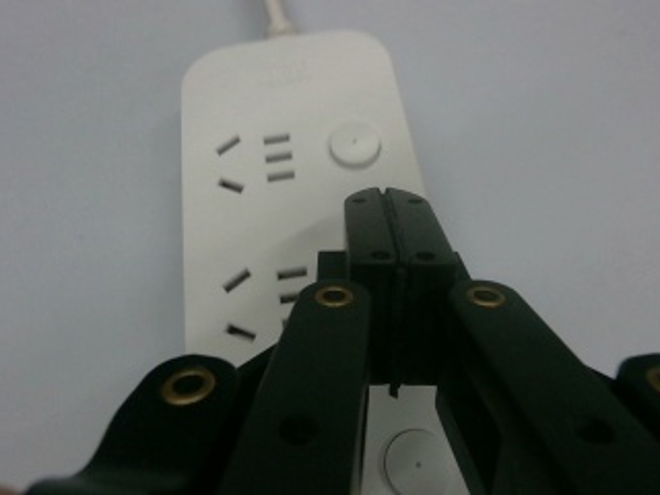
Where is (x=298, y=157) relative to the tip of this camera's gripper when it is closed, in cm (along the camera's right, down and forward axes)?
(-2.4, -3.2, 1.7)

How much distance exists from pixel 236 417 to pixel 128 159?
140 mm

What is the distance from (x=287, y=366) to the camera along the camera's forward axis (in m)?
0.06

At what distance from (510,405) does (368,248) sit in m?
0.04

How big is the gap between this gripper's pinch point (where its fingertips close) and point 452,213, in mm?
54

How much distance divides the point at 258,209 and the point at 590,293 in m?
0.11

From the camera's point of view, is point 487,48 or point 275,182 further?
point 487,48

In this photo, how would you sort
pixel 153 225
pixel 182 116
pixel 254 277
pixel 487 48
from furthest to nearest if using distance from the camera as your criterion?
pixel 487 48 → pixel 153 225 → pixel 182 116 → pixel 254 277

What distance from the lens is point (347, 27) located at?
0.625 feet

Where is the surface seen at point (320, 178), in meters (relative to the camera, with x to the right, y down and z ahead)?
(-0.002, -0.019, 0.125)

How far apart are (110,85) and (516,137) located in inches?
6.46

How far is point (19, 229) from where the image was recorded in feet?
0.54

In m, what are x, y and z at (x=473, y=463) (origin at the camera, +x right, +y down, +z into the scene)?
(0.022, 0.033, 0.068)

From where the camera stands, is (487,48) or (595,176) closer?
(595,176)

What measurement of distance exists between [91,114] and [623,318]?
0.21m

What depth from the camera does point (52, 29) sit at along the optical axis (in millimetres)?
202

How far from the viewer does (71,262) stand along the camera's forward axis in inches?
6.17

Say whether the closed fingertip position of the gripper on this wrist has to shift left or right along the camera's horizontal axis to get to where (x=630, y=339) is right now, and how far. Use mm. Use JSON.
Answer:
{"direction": "right", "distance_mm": 77}

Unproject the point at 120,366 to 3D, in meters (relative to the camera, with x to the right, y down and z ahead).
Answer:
(-0.065, 0.037, 0.141)

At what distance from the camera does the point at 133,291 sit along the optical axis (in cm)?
15.1

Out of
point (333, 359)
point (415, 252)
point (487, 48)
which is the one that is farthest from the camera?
point (487, 48)

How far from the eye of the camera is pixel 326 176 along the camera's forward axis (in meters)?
0.12

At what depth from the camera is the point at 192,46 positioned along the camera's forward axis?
0.627ft

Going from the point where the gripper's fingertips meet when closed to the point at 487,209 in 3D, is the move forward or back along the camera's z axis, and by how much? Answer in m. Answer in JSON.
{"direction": "forward", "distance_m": 0.042}

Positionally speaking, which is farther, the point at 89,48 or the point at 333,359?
the point at 89,48

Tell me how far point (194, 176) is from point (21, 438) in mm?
93

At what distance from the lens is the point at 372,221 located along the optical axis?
93mm
